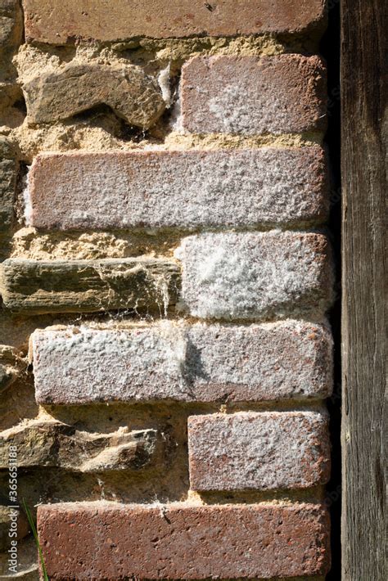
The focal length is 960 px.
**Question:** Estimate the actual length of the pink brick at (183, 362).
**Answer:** 21.8 cm

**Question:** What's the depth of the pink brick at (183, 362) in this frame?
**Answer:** 70.4 cm

